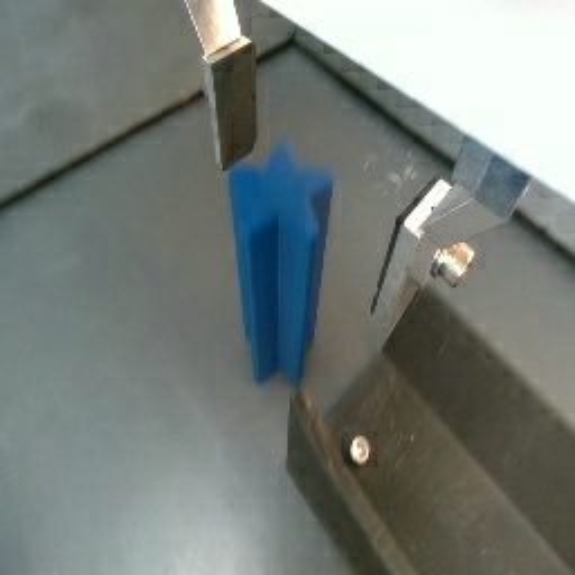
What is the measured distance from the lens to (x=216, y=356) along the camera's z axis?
218 mm

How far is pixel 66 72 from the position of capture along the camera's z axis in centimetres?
27.9

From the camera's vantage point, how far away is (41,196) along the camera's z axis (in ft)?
0.913

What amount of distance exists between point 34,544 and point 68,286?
0.395 feet

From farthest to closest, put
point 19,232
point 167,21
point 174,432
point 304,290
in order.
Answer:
point 167,21
point 19,232
point 174,432
point 304,290

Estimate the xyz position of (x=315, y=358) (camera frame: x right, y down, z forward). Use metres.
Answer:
(0.022, 0.032, 0.218)

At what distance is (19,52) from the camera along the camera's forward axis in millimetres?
263

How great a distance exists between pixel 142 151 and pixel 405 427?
26.3 centimetres

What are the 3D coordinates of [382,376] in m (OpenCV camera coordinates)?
(0.060, 0.038, 0.206)

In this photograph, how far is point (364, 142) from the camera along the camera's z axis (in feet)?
1.023

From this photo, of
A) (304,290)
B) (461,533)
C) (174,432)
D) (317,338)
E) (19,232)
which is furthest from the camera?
(19,232)

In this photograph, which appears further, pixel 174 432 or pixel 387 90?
pixel 387 90

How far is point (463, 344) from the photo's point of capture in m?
0.186

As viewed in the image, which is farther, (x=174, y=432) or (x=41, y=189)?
(x=41, y=189)

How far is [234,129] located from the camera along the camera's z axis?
13.6 centimetres

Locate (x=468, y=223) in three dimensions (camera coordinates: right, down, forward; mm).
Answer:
(52, -14, 96)

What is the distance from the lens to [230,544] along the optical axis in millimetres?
173

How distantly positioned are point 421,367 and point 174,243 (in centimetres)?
17.8

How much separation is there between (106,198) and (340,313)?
195 millimetres

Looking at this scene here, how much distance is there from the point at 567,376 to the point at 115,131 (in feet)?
1.179

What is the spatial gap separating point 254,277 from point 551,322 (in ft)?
0.688

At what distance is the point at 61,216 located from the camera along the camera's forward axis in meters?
0.269

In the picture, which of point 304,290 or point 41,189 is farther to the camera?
point 41,189
